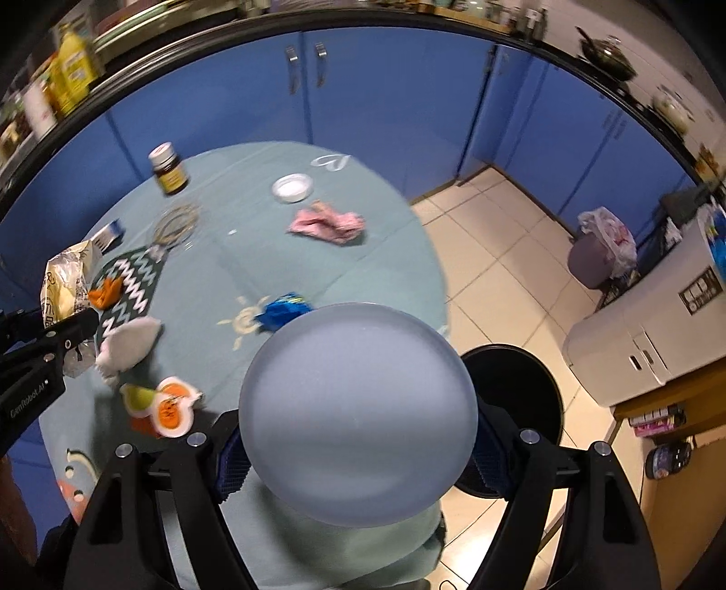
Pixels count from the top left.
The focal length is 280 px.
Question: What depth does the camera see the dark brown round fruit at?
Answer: I can't answer that: there isn't a dark brown round fruit in the photo.

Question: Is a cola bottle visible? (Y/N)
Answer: N.

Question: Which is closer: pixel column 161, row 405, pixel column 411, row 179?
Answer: Pixel column 161, row 405 is the nearer one.

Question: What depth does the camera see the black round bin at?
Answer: 41.9 cm from the camera.

